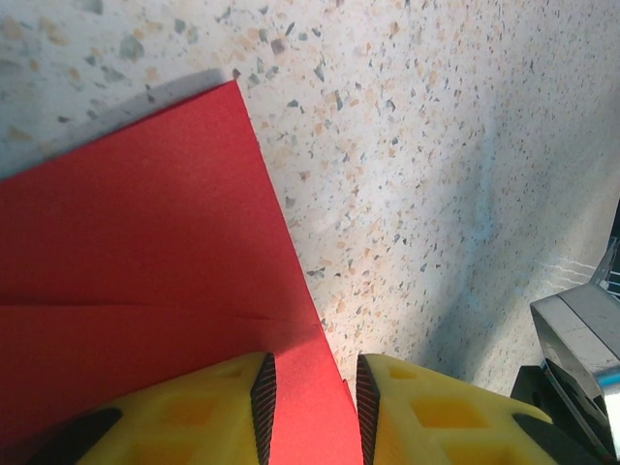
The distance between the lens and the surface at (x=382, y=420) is 6.8cm.
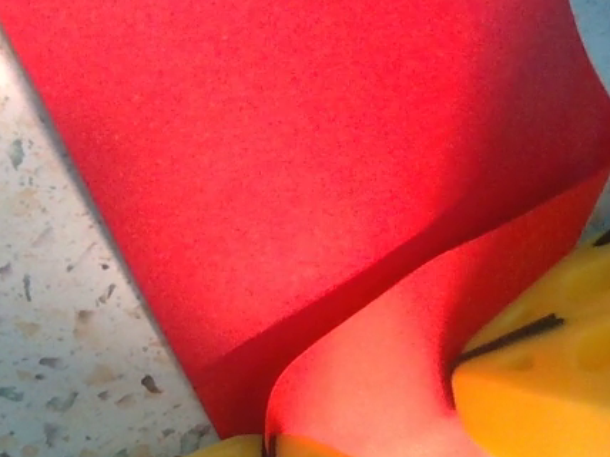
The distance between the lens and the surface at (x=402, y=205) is 10.0cm.
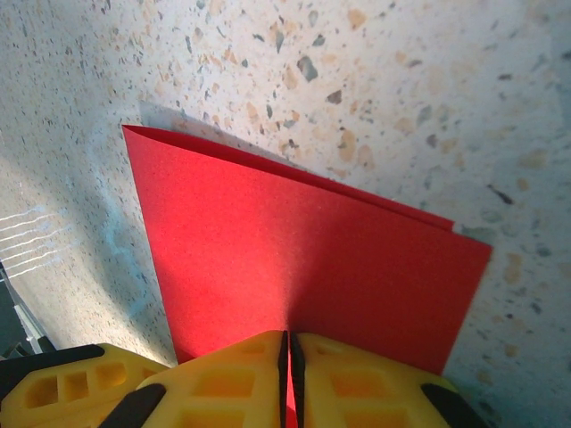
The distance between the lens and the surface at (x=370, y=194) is 6.3cm.
